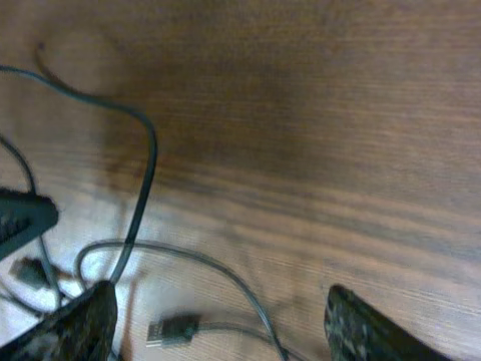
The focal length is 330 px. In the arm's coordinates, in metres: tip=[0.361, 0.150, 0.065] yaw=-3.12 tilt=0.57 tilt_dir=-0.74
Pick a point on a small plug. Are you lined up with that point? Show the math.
Small plug: pixel (171, 332)
Where the gripper would land: (287, 243)
Error right in the picture: about -0.070 m
Error up in the picture: about -0.062 m
Picture right, in the arm's axes = (cos(yaw), sin(yaw)) = (cos(-3.12), sin(-3.12)) = (-1.000, -0.022)
Picture up, in the arm's axes = (-sin(yaw), cos(yaw)) = (0.022, -1.000)
Move = error right * picture right + error up * picture up = -0.070 * (-1.000, -0.022) + (-0.062) * (0.022, -1.000) = (0.069, 0.064) m
Goal = tip + move = (0.361, 0.150) + (0.069, 0.064) = (0.430, 0.214) m
Distance to move = sqrt(0.069^2 + 0.064^2) = 0.094 m
Lined up (within 0.02 m)? 0.094 >= 0.02, so no
